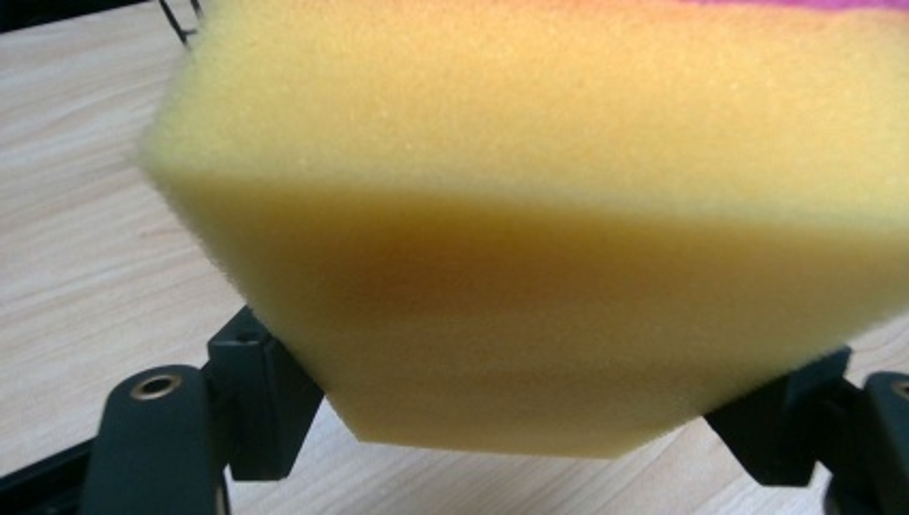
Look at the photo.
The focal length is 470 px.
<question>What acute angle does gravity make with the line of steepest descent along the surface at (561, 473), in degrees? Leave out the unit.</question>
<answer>90</answer>
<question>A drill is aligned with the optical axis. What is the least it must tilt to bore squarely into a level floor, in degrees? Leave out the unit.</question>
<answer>35</answer>
